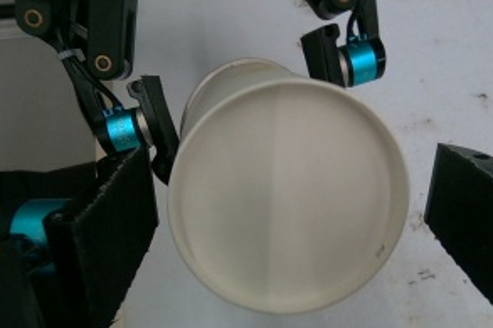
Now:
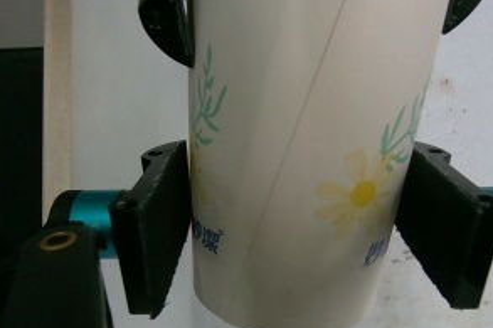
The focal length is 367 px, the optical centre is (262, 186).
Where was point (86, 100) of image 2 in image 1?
hidden
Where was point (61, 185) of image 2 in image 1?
hidden
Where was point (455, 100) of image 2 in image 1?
[439, 134]
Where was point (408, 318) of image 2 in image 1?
out of view
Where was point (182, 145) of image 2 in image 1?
on the gripper
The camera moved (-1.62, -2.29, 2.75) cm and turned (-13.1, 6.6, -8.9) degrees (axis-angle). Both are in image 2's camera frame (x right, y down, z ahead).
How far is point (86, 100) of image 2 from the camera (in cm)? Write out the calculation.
Same point in image 1: hidden, so can't triangulate
Depth by eye ≈ 18.1 cm
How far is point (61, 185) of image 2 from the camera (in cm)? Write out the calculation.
Same point in image 1: hidden, so can't triangulate
Depth by eye ≈ 16.9 cm
